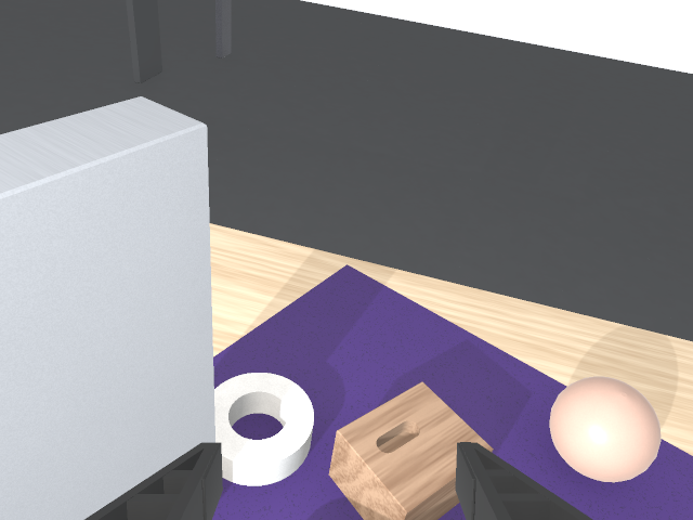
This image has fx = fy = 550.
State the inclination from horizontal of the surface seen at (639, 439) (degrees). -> 49 deg.
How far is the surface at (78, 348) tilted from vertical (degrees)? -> 0 deg.
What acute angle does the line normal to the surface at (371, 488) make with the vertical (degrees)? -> 90 deg.
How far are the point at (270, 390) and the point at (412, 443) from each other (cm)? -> 9 cm.
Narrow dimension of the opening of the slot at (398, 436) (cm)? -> 1 cm.
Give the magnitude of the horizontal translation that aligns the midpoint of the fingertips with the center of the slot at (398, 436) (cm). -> 9 cm.
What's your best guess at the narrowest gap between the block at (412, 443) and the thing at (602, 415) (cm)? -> 5 cm.
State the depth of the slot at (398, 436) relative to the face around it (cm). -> 1 cm.
